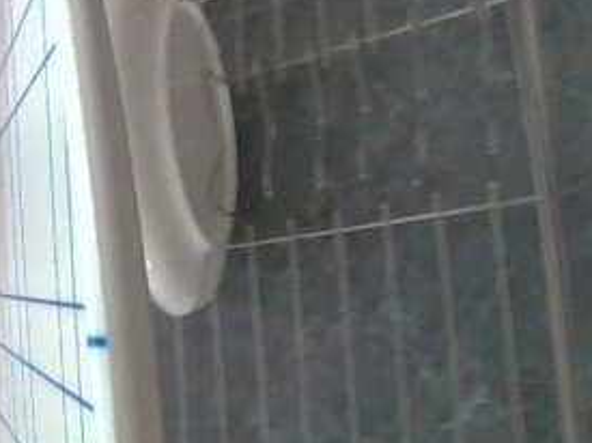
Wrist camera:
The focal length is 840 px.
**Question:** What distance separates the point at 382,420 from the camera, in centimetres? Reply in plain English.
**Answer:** The point at 382,420 sits 49.7 cm from the camera.

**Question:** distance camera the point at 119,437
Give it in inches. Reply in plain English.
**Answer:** In this image, the depth of the point at 119,437 is roughly 2.9 in.

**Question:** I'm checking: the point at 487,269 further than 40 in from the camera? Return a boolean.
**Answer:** false

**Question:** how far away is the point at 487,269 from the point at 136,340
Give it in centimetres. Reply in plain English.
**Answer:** The distance of the point at 136,340 from the point at 487,269 is about 41.9 cm.

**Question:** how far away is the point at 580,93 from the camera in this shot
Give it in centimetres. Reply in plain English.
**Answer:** Measured from the camera, the point at 580,93 is 46.7 cm away.

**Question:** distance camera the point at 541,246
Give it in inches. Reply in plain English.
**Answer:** The distance from the camera to the point at 541,246 is 18.4 in.

